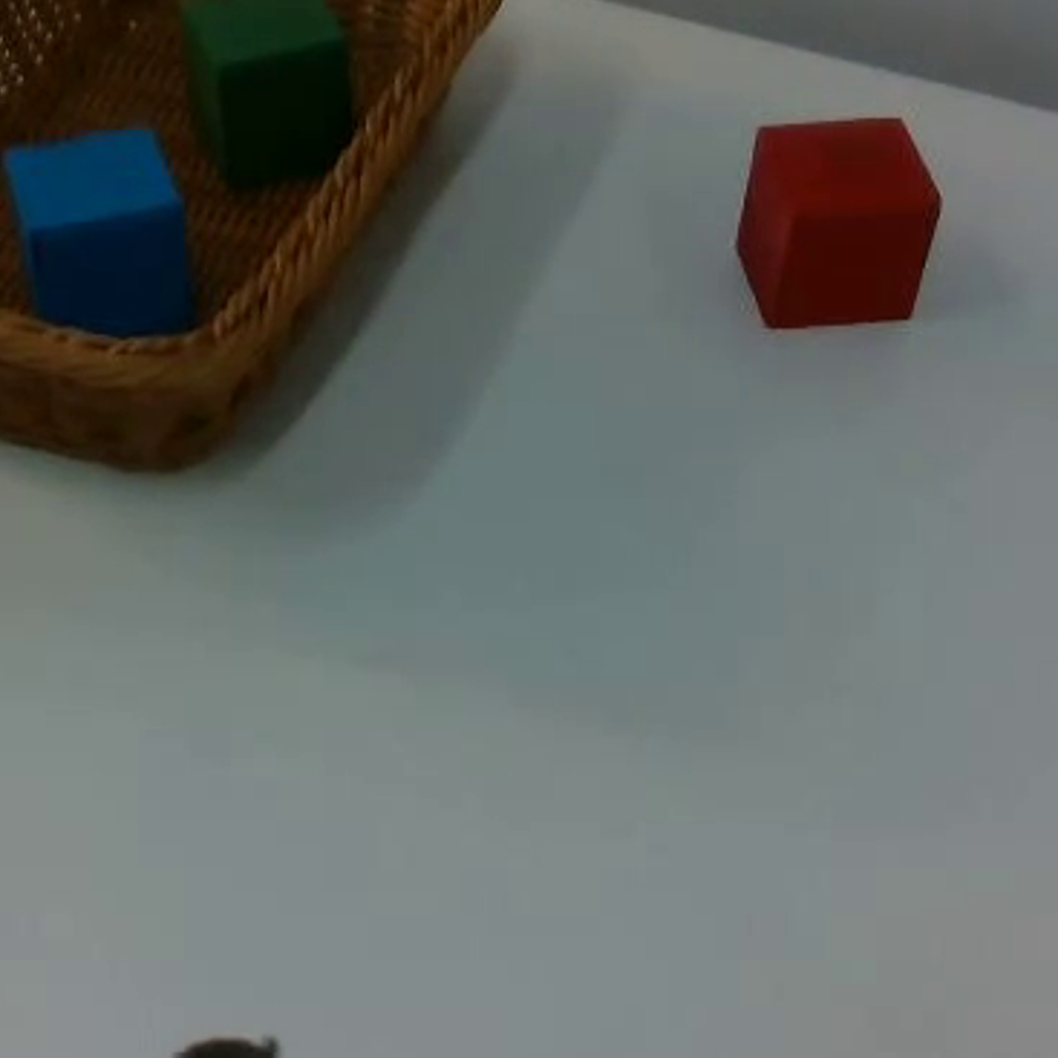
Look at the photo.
Prompt: Before I do anything, I need to know how wide the red cube near 837,220 is. [meters] Roughly is fine.
Response: roughly 0.07m

